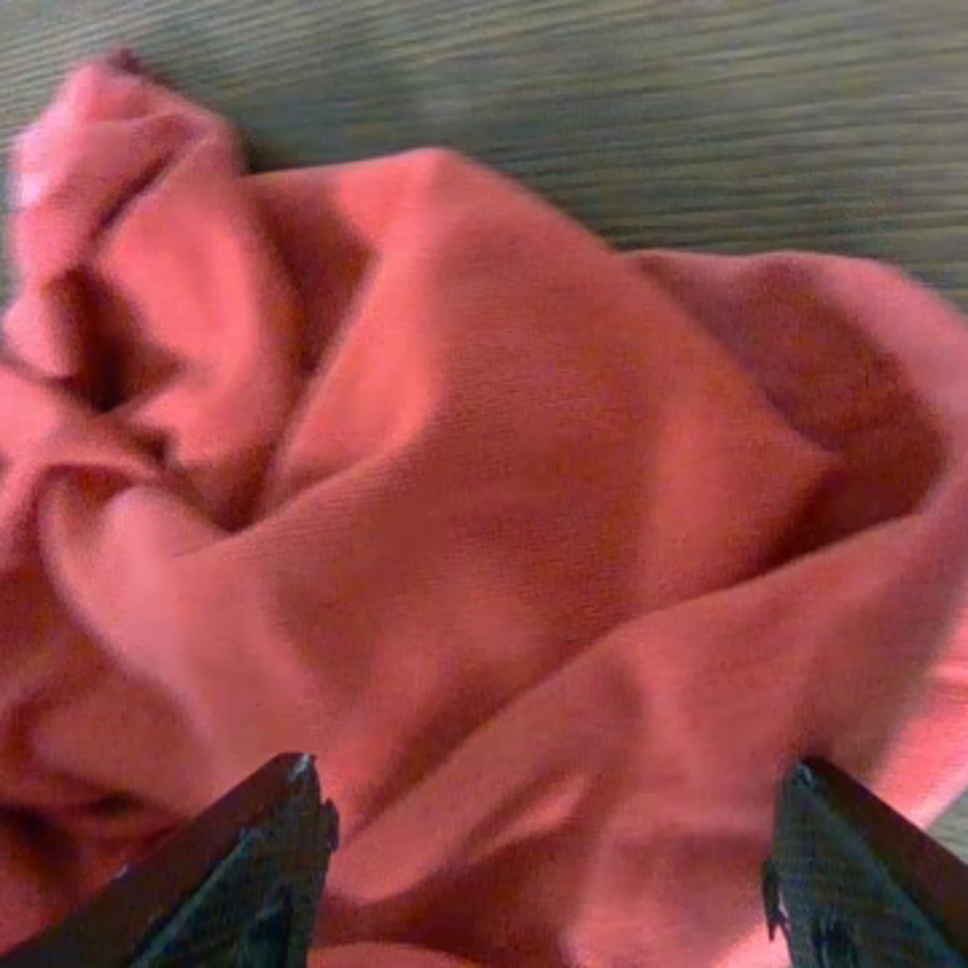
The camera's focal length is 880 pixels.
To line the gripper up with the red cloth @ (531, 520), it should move 0.3 centimeters left and 1.5 centimeters up.
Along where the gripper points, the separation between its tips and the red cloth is 3.9 centimeters.
